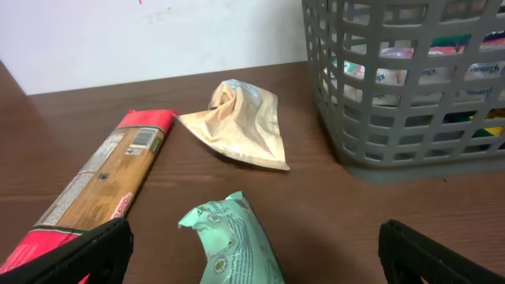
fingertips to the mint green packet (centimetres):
1.0 left / 9.6 down / 6.7 forward
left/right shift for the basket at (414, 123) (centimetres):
15.2 right
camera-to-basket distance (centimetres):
24.0
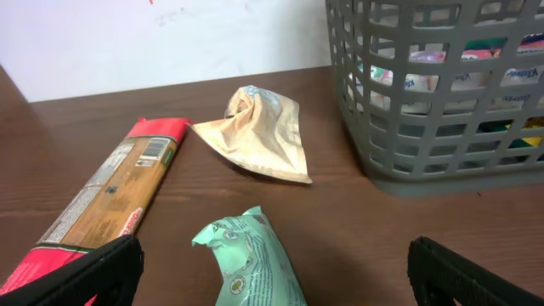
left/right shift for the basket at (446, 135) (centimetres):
15.2 right
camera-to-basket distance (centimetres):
24.1
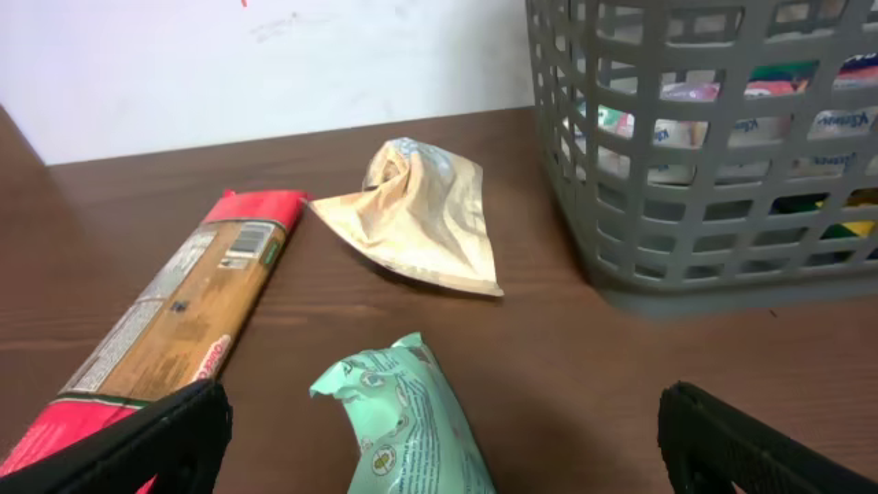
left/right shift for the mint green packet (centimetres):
1.0 left
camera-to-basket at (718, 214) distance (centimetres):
24.1
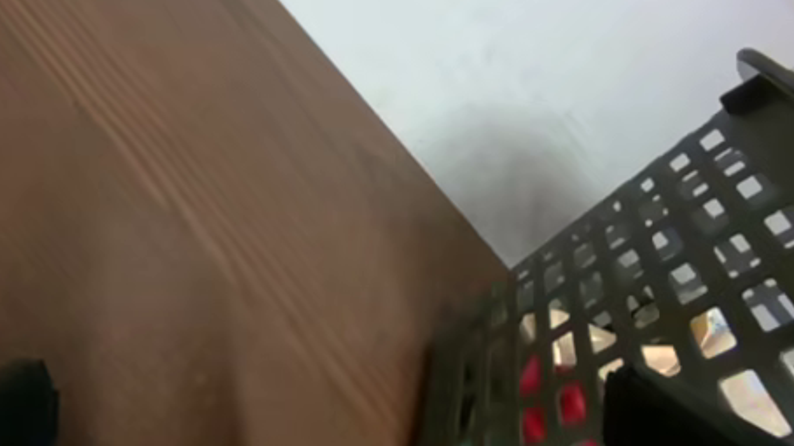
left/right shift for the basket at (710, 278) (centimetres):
17.1 right
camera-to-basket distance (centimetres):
25.1
